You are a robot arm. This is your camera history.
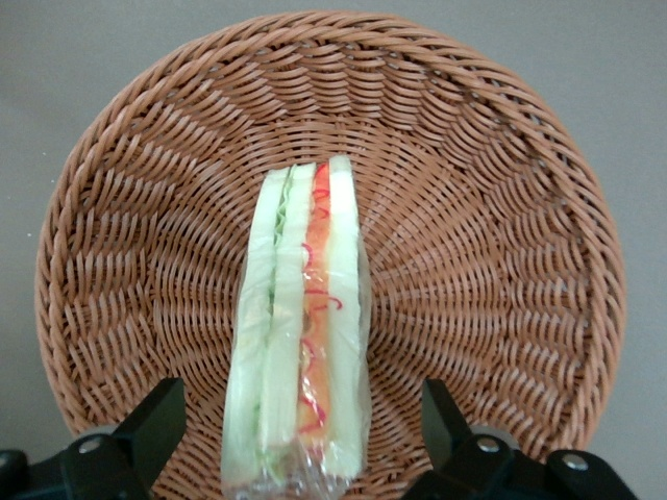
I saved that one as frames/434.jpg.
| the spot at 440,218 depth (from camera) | 23.4cm. |
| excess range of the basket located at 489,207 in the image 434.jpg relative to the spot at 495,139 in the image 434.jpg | 3.1cm. |
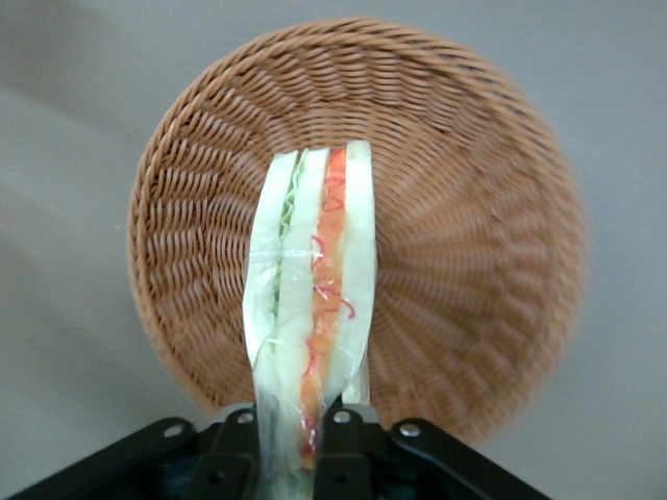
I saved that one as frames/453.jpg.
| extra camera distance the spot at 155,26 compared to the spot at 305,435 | 18.4cm. |
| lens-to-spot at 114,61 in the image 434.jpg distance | 24.4cm. |
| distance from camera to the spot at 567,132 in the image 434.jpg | 18.3cm. |
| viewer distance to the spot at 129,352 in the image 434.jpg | 24.2cm. |
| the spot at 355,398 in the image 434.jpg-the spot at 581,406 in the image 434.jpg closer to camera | The spot at 355,398 in the image 434.jpg. |
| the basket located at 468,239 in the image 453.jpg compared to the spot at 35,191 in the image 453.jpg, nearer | The basket located at 468,239 in the image 453.jpg. |
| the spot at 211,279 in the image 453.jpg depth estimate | 32.3cm. |
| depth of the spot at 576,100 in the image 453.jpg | 26.6cm. |
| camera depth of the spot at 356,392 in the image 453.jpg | 13.4cm. |
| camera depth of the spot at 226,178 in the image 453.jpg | 30.6cm. |
